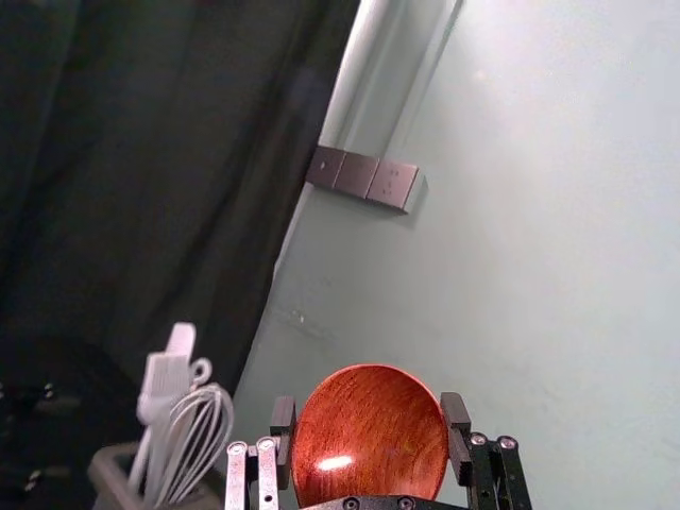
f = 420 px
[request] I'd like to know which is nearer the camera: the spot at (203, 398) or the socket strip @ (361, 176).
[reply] The spot at (203, 398).
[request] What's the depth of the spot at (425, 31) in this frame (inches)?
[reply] 34.8 inches.
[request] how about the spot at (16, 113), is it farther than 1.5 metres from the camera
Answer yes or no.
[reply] No.
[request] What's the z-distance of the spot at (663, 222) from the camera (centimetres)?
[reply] 61.6 centimetres.
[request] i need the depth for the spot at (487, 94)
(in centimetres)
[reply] 79.2 centimetres.
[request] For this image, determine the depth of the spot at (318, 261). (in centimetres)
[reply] 95.0 centimetres.
